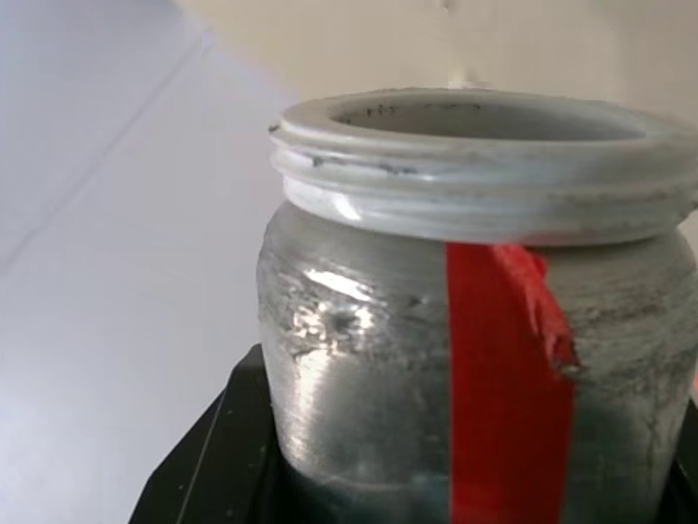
**Question:** Estimate depth: the spot at pixel [464, 493]. Tell me briefly.
**Answer:** Around 5 cm.

**Question:** How far does the camera sit from the spot at pixel [365, 239]? Answer in a sentence.
**Answer:** That's 6 cm.

**Question:** What distance separates the spot at pixel [201, 484] from the spot at pixel [365, 239]? Answer in a sentence.
**Answer:** I get 3 cm.

**Question:** In this photo, does the spot at pixel [436, 364] lie less than 2 cm from the point the shot was taken from?
**Answer:** No

**Question:** How far is the spot at pixel [201, 484] from where the picture was taken? Tell me briefly.
**Answer:** About 6 cm.

